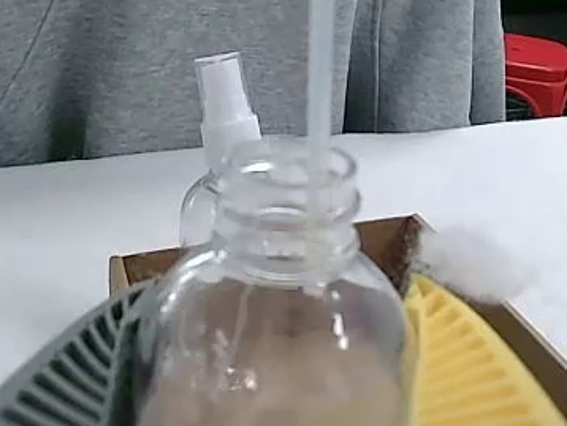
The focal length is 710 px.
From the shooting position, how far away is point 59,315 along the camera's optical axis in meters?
0.36

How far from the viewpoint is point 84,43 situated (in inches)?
17.81

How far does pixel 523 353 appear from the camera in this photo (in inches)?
11.18

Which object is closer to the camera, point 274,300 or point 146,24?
point 274,300

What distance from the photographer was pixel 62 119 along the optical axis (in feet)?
1.59

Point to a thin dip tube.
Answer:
[322,5]

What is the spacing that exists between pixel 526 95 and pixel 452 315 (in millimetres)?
1507

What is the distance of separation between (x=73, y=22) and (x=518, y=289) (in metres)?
0.31

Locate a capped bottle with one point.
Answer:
[224, 124]

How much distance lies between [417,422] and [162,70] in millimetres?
398

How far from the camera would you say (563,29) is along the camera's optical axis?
1.86 meters

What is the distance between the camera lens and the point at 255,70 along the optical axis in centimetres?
49.0

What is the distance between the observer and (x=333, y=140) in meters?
0.55

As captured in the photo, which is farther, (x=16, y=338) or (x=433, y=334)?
(x=16, y=338)

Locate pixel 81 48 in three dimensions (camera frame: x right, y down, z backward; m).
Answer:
(-0.132, -0.107, -0.454)

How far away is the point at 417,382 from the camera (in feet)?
0.36

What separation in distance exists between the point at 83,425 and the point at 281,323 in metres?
0.03

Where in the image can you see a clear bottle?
[263,417]

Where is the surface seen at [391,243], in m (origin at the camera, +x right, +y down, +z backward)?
(0.053, 0.015, -0.359)

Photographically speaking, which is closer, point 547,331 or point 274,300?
point 274,300
